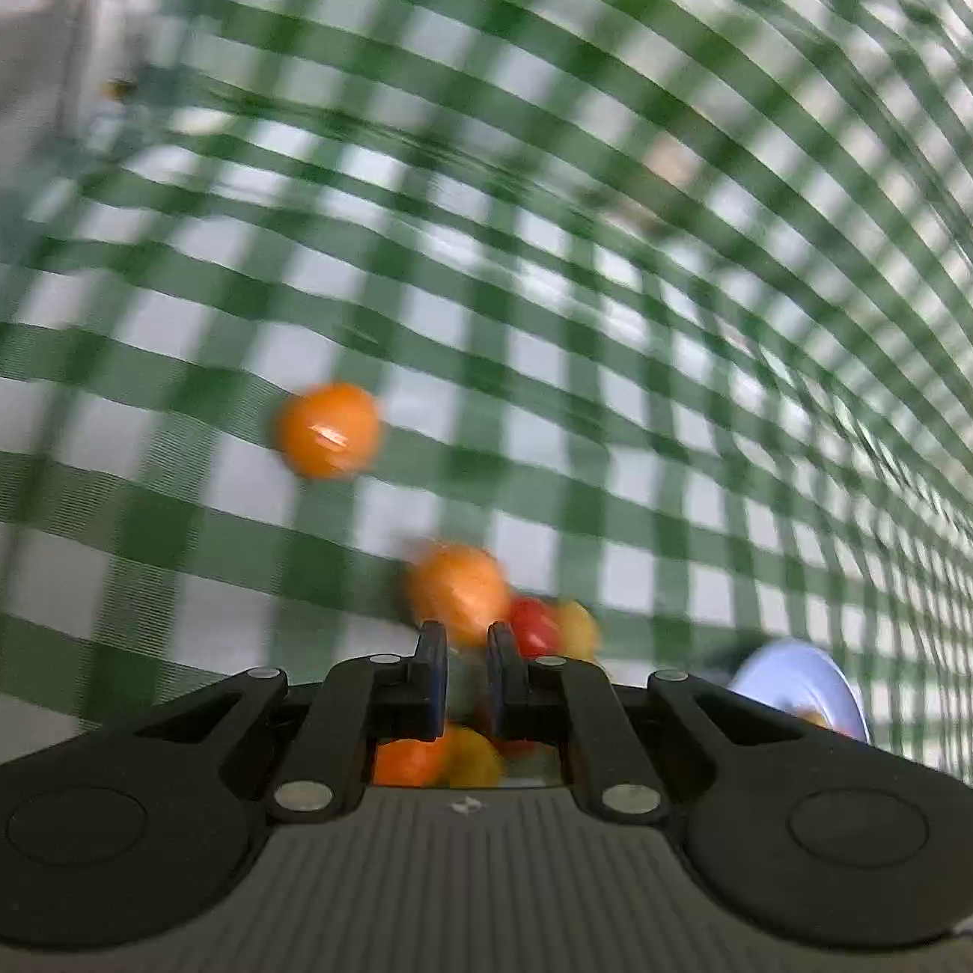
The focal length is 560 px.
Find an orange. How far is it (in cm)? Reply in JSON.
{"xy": [329, 430], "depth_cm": 19.2}
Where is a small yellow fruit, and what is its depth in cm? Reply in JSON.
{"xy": [579, 629], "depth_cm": 22.6}
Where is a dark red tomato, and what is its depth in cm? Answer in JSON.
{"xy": [533, 623], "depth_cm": 20.9}
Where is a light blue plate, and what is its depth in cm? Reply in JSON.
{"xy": [791, 677], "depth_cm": 28.0}
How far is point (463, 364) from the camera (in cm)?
26.6
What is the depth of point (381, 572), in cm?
21.1
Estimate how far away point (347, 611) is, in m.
0.198
